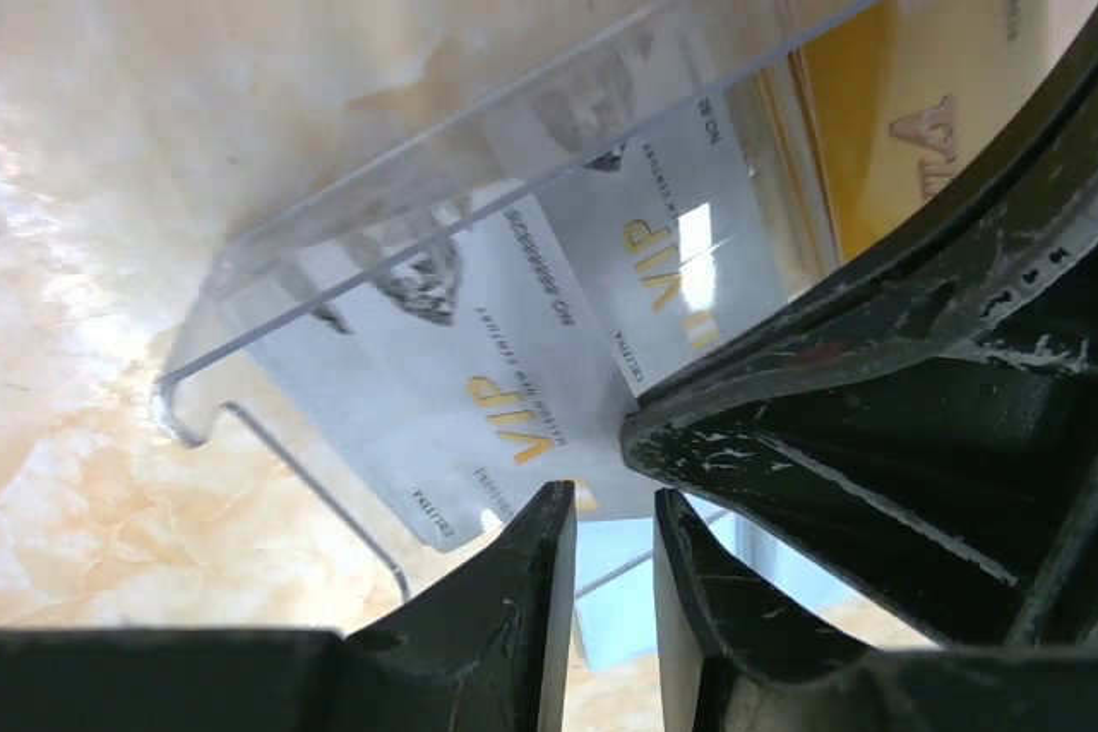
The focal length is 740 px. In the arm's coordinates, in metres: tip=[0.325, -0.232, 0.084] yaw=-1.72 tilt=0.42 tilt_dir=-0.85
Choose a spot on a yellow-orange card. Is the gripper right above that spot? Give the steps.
Yellow-orange card: at (898, 102)
Spot straight below the gripper: (566, 415)
Offset right in the image ≈ 0.074 m
Offset up in the image ≈ 0.069 m
Image right, in the arm's axes = (cos(yaw), sin(yaw)) = (cos(-1.72), sin(-1.72)) = (-0.149, -0.989)
Image up, in the arm's axes = (-sin(yaw), cos(yaw)) = (0.989, -0.149)
Move = offset right × image right + offset up × image up = 0.074 × (-0.149, -0.989) + 0.069 × (0.989, -0.149) = (0.057, -0.083) m
Target = tip + move = (0.325, -0.232) + (0.057, -0.083) = (0.382, -0.315) m
Distance to move = √(0.057² + (-0.083)²) = 0.101 m
Lined up (within 0.02 m)? 0.101 ≥ 0.02, so no
